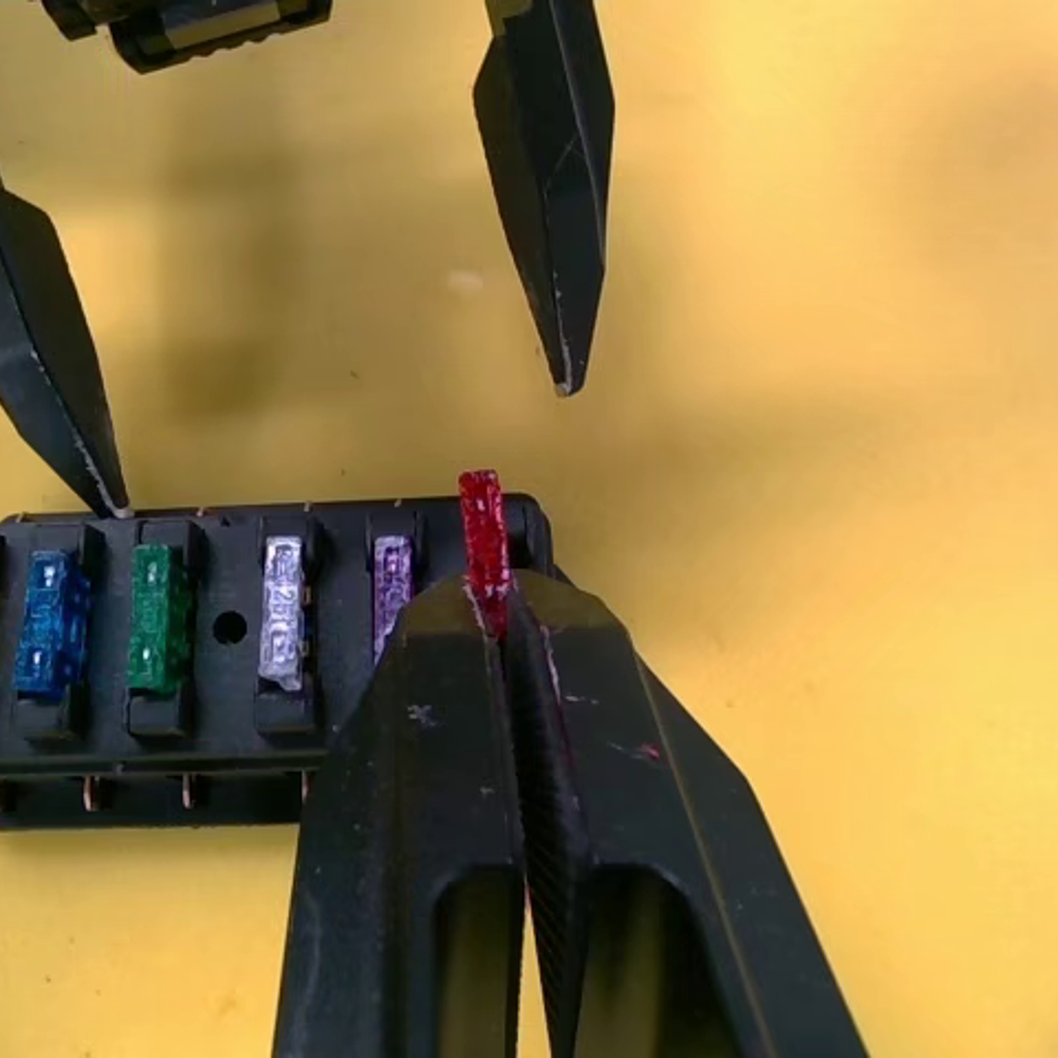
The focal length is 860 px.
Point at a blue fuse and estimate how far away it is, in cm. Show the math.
Location: (51, 649)
Endpoints: (45, 696), (65, 552)
Size in the image = √((65 − 45)² + (696 − 552)²) = 145 px
True size ≈ 1.9 cm
Depth = focal length × true size / size in the image = 860 × 1.9 / 145 = 11.3 cm
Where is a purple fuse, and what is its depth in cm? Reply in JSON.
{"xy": [391, 549], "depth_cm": 11.4}
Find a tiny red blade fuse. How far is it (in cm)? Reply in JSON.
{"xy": [483, 508], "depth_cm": 10.9}
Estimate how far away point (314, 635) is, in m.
0.117
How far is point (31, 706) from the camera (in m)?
0.113
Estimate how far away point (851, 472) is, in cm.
15.4
